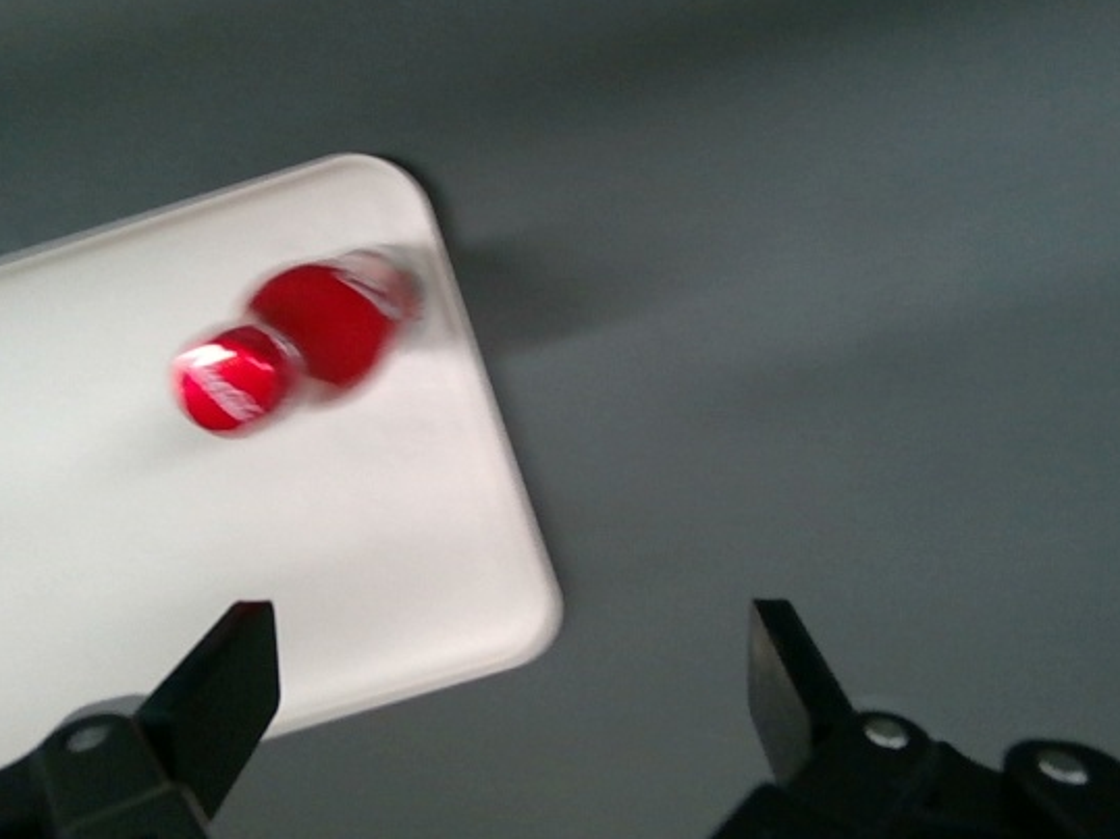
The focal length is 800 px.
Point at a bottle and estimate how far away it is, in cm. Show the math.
Pixel: (321, 325)
Endpoints: (272, 276), (316, 393)
Apparent span = √((316 − 272)² + (393 − 276)²) = 125 px
Actual span ≈ 4.4 cm
Distance = focal length × actual span / apparent span = 800 × 4.4 / 125 = 28.2 cm
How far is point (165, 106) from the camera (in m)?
0.363
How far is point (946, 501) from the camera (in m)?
0.411
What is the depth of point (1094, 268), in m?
0.395
